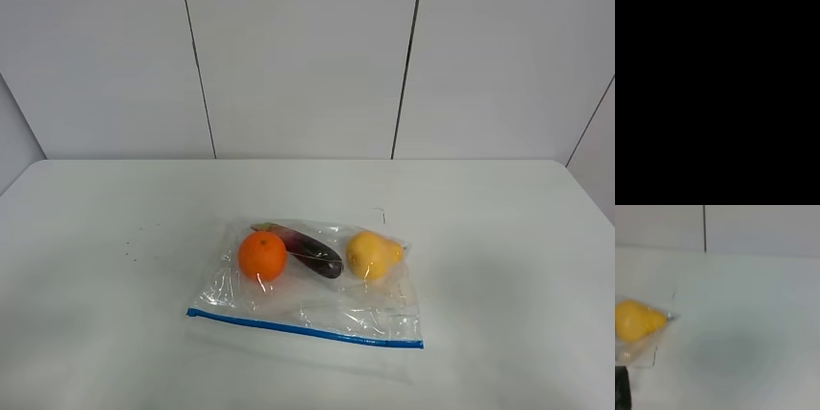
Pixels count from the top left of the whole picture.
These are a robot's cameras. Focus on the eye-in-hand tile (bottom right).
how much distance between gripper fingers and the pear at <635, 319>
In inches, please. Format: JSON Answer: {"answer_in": 15.4}
